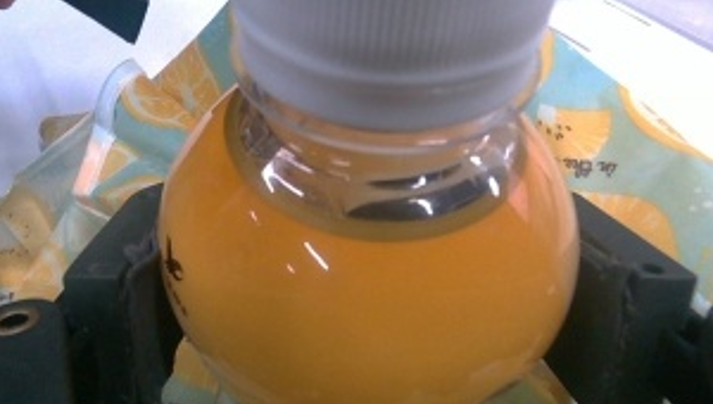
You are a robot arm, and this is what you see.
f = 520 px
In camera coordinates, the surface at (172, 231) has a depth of seven centimetres.
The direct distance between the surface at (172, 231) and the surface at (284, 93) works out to three centimetres.
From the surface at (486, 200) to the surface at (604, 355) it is three centimetres.
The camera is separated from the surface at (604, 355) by eight centimetres.
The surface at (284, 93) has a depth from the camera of five centimetres.
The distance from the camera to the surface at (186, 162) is seven centimetres.
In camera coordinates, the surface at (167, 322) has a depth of eight centimetres.
